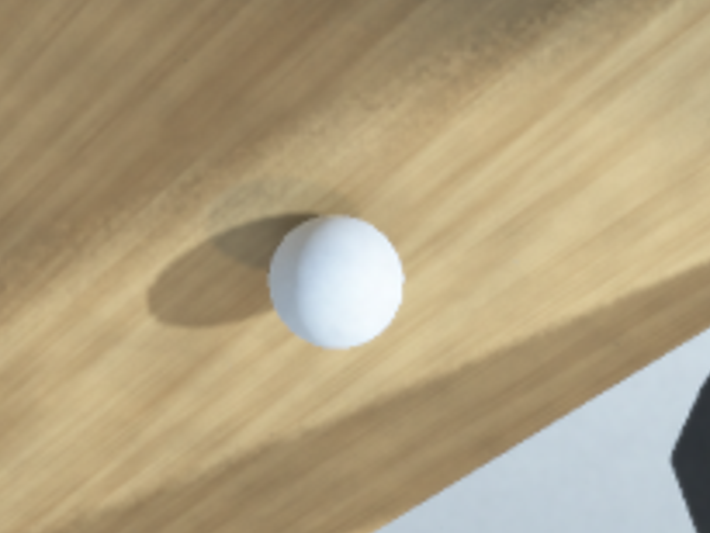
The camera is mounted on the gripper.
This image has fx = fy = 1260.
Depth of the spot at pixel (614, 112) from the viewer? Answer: About 43.8 centimetres
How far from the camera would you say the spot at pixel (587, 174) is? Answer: About 45.8 centimetres
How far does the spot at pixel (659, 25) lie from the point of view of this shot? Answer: About 41.4 centimetres
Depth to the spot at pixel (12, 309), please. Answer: About 46.9 centimetres
